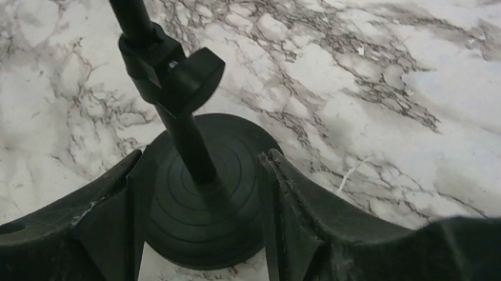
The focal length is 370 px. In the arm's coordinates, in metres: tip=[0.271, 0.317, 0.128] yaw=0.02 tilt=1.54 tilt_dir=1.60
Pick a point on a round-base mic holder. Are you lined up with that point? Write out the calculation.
Round-base mic holder: at (205, 227)
Spot straight below the gripper: (240, 245)
Error right in the picture ≈ -0.022 m
Error up in the picture ≈ 0.012 m
Picture right, in the arm's axes = (cos(yaw), sin(yaw)) = (cos(0.02), sin(0.02)) = (1.000, 0.020)
Picture up, in the arm's axes = (-sin(yaw), cos(yaw)) = (-0.020, 1.000)
Move = error right × picture right + error up × picture up = -0.022 × (1.000, 0.020) + 0.012 × (-0.020, 1.000) = (-0.022, 0.012) m
Goal = tip + move = (0.271, 0.317) + (-0.022, 0.012) = (0.249, 0.329) m
Length of the move = √((-0.022)² + 0.012²) = 0.025 m
Lined up (within 0.02 m)? 0.025 ≥ 0.02, so no
